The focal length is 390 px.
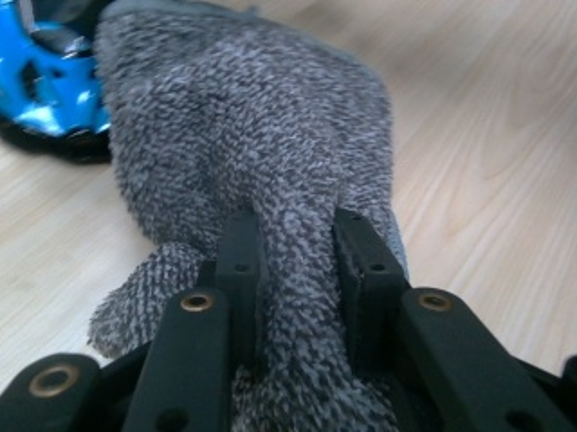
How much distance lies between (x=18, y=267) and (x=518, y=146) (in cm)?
23.0

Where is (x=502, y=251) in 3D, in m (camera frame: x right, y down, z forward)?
(0.091, 0.015, 0.174)

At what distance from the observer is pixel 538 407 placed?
49 mm

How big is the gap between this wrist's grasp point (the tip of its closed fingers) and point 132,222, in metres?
0.063

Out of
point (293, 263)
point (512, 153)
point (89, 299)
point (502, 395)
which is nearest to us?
point (502, 395)

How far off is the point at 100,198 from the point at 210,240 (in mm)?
62

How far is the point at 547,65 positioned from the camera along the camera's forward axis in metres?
0.251

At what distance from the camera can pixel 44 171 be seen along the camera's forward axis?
14.0cm

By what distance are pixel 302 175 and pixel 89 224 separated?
0.084m

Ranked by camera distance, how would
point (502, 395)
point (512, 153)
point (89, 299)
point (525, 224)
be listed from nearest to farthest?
point (502, 395), point (89, 299), point (525, 224), point (512, 153)

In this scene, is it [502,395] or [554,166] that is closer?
[502,395]

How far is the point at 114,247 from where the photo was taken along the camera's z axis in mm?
133

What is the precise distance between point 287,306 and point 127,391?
0.033 m

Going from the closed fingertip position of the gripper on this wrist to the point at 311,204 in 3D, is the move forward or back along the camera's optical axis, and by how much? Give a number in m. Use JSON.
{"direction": "back", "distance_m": 0.019}

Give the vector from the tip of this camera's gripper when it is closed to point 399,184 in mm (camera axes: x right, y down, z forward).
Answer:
(49, -22, 64)

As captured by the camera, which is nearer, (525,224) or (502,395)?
(502,395)

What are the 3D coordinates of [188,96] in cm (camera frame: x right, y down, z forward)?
(-2.7, -3.3, 10.4)

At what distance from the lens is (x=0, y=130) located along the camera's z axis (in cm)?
13.3

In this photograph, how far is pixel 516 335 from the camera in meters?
0.157

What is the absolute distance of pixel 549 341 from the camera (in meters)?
0.159

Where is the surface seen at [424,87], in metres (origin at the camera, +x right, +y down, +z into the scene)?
(0.072, -0.069, 0.214)

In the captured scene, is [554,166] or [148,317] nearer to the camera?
[148,317]

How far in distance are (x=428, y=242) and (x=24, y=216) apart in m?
0.156

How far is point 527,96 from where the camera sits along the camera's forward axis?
0.760 feet

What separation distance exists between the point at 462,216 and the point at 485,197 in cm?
1.9

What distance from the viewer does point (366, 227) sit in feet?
0.297

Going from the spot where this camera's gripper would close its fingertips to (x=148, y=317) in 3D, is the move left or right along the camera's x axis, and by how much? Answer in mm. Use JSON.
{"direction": "left", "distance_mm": 33}
